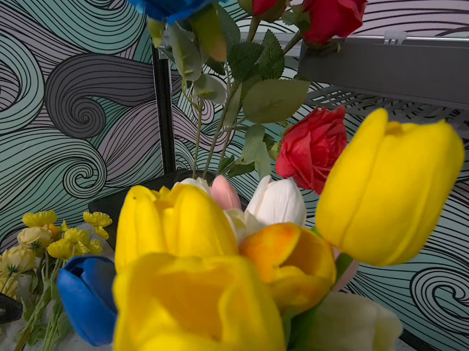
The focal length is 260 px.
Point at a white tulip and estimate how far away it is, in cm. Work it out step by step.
Pixel: (276, 204)
Endpoints: (252, 197), (305, 208)
Span in the image = √((305 − 252)² + (208 − 197)²) = 54 px
Actual span ≈ 2.9 cm
Depth = focal length × actual span ÷ span in the image = 260 × 2.9 ÷ 54 = 14.0 cm
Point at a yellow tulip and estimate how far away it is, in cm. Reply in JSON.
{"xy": [395, 171], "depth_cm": 7.3}
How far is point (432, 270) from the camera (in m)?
0.403
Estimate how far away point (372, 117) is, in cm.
8.2
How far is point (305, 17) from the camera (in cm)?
22.8
